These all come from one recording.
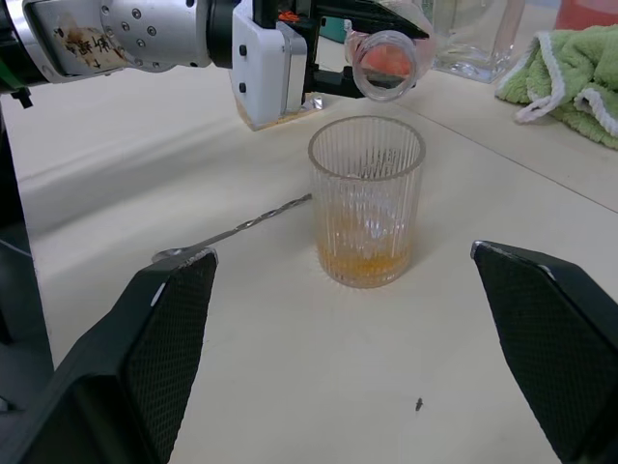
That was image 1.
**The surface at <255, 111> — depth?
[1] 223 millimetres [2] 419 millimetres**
1

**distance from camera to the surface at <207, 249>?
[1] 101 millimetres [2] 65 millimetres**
1

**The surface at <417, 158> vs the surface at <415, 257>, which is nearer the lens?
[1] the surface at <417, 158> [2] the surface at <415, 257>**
1

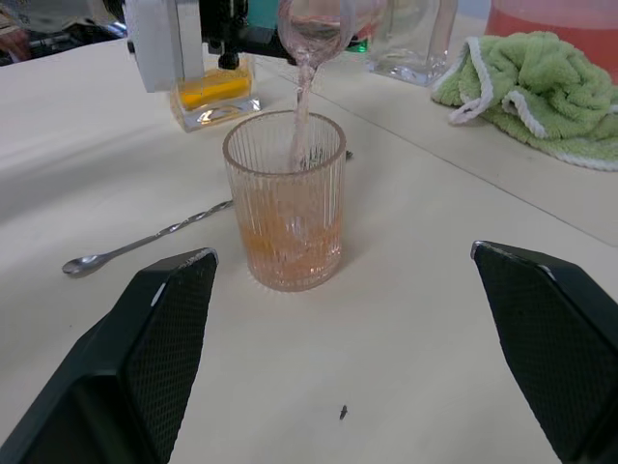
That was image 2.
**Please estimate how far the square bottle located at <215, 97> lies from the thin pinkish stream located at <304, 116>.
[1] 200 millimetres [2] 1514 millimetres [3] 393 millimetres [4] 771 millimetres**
1

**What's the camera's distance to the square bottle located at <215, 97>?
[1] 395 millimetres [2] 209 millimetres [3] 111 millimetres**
1

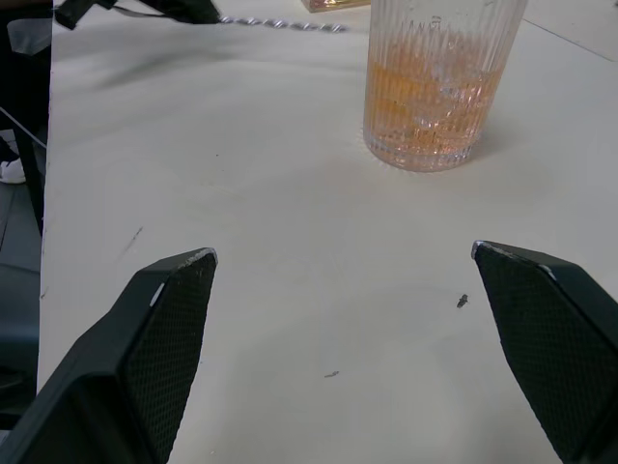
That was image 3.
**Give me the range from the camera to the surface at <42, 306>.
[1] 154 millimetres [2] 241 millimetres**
1

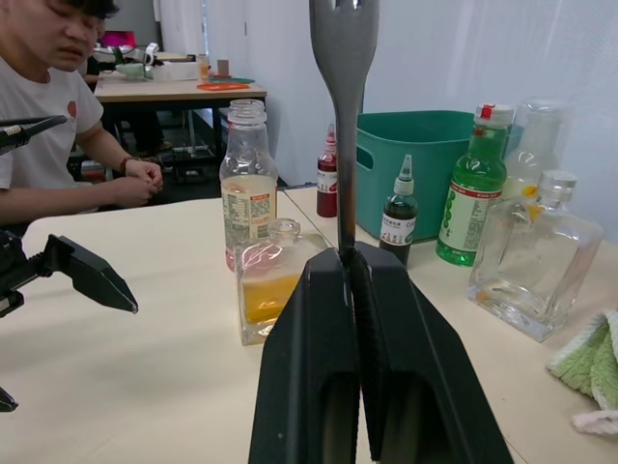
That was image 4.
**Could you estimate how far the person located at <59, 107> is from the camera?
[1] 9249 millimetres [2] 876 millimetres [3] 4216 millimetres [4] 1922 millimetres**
2

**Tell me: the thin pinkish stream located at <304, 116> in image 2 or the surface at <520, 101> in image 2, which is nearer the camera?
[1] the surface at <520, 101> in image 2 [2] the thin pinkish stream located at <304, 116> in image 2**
2

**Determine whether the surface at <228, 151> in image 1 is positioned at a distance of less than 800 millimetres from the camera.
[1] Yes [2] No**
1

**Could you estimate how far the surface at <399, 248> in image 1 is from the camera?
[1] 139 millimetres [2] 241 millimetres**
2

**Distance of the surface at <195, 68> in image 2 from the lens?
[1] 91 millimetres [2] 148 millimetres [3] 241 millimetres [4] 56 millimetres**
3

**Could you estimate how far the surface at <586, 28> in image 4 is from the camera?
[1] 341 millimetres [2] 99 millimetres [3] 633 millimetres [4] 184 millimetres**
3

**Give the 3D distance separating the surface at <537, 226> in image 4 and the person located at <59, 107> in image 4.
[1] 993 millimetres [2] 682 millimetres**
1

